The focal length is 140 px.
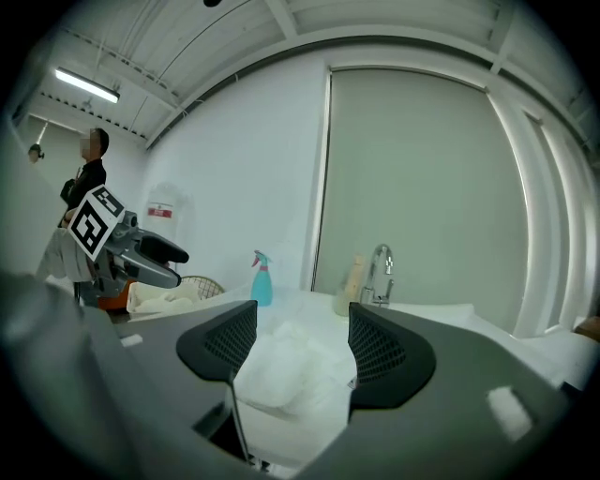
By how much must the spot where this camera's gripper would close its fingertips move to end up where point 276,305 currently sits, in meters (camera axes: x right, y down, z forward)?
(-0.089, 0.220, 0.396)

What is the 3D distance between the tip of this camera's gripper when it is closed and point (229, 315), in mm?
52

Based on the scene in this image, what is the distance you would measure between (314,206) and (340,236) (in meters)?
0.195

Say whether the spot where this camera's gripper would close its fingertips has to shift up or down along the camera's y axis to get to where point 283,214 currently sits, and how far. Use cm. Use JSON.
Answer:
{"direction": "up", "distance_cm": 14.0}

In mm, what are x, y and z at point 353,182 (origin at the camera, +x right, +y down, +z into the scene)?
(269, -264, 677)

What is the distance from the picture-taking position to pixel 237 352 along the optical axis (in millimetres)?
65

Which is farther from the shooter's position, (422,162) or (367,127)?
(367,127)

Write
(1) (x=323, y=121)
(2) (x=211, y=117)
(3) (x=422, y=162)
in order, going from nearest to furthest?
(3) (x=422, y=162) → (1) (x=323, y=121) → (2) (x=211, y=117)

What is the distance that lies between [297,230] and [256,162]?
0.461m

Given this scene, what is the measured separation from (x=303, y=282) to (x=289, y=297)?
0.291 feet

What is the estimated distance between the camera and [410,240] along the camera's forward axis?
563 mm

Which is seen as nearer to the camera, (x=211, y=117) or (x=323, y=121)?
(x=323, y=121)

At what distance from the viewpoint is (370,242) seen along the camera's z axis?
62.5cm

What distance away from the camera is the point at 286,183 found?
63.4 cm

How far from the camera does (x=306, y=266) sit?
1.999ft

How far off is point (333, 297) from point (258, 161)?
0.766 metres

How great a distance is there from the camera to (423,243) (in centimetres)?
53.9

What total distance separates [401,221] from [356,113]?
2.363 feet

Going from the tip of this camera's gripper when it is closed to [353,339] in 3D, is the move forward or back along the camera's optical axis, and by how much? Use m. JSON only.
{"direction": "back", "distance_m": 0.028}

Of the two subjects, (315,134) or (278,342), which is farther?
(315,134)

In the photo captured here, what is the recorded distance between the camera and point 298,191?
0.608m

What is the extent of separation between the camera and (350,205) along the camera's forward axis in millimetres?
674

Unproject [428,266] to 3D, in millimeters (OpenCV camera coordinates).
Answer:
(595, 154, 518)

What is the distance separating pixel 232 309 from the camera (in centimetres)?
7.4

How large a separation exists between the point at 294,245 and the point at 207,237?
591 millimetres

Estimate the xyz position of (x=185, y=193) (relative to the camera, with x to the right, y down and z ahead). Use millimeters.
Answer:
(-965, -335, 960)

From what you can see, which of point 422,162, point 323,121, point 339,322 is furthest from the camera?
point 323,121
